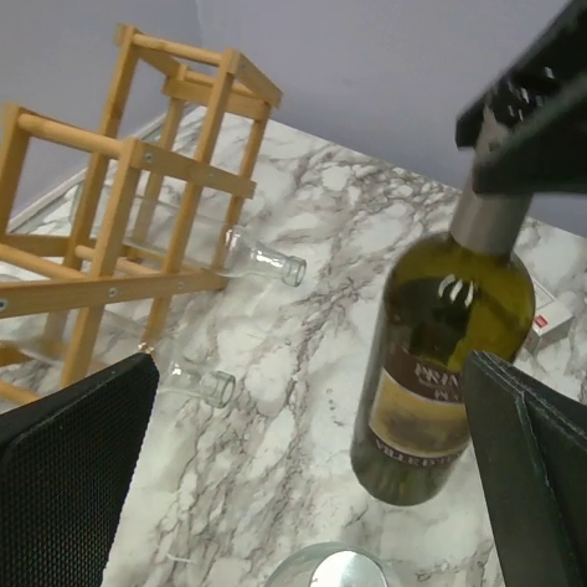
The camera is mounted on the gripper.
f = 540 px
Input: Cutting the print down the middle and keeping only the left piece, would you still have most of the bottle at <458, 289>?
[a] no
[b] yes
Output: a
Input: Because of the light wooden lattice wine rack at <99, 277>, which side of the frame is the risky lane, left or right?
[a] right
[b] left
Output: b
